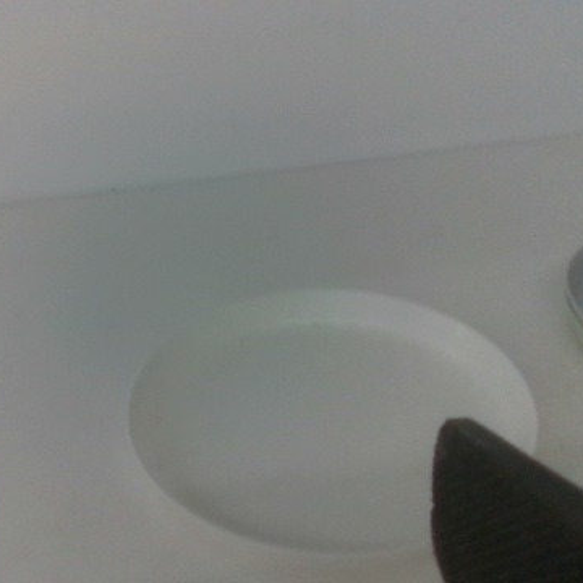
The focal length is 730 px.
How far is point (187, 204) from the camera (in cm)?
57.9
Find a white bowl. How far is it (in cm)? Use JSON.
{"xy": [332, 413], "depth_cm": 35.2}
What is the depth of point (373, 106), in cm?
59.7
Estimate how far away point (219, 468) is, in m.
0.33
